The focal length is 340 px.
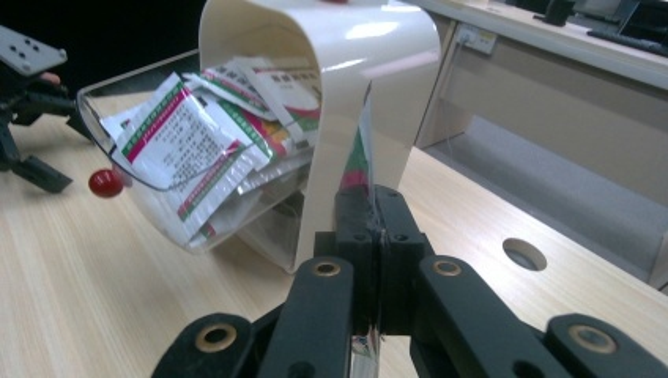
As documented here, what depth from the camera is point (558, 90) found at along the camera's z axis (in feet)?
4.365

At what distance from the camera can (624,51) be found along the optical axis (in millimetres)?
1198

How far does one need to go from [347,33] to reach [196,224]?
144 millimetres

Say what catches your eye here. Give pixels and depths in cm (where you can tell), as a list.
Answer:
- packets (189,150): 20.0 cm
- thin glossy sachet (358,158)
- container (331,54): 19.3 cm

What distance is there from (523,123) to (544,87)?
0.164 m

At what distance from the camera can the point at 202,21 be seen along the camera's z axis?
9.59 inches

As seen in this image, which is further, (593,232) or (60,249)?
(593,232)

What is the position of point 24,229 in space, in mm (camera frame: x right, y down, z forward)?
(-269, 34, 296)

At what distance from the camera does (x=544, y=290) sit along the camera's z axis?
1.144 ft

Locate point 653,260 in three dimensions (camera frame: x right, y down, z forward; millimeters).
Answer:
(1440, 317, 1527)

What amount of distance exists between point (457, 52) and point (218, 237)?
1.644 meters

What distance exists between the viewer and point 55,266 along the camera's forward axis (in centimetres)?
27.3

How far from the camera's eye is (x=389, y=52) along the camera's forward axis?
234 millimetres

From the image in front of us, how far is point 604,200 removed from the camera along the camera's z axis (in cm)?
187.0

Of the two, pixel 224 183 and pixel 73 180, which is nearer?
pixel 224 183

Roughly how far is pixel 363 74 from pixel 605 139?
146.7 centimetres

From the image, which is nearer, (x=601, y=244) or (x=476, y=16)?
(x=476, y=16)

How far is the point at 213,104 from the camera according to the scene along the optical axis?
21.8 cm
